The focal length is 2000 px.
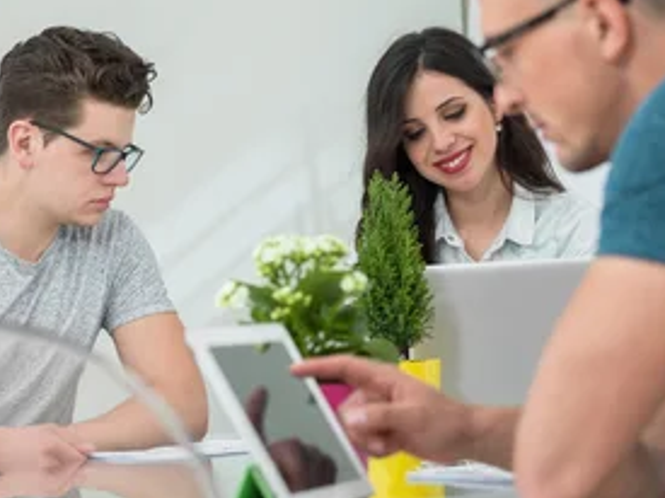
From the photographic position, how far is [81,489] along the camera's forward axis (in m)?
2.15

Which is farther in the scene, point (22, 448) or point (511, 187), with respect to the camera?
point (511, 187)

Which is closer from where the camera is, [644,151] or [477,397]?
[644,151]

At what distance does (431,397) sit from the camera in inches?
71.6

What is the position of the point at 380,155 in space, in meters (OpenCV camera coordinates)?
(0.09, -0.17, 3.70)

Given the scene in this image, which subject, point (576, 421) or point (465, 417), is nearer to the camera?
point (576, 421)

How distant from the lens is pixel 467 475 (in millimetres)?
2124

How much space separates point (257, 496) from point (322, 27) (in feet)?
12.2

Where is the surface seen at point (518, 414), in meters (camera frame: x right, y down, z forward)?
(0.18, 0.16, 1.91)

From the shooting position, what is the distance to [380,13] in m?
5.31

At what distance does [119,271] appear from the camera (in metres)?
3.24

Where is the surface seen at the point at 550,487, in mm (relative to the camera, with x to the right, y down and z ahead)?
(160, 175, 1472)

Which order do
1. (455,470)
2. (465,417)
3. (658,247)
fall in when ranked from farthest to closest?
(455,470) → (465,417) → (658,247)

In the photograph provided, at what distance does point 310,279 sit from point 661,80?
1.41ft

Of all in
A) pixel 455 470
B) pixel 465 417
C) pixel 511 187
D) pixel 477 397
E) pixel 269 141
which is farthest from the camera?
pixel 269 141

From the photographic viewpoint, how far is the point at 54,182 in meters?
3.09

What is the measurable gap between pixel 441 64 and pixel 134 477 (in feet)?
5.47

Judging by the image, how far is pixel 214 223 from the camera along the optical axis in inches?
214

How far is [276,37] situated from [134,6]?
16.7 inches

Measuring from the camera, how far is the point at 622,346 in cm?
143

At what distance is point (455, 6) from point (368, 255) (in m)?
3.12

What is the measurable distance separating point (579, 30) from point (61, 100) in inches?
63.2

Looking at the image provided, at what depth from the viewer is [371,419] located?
5.83 feet
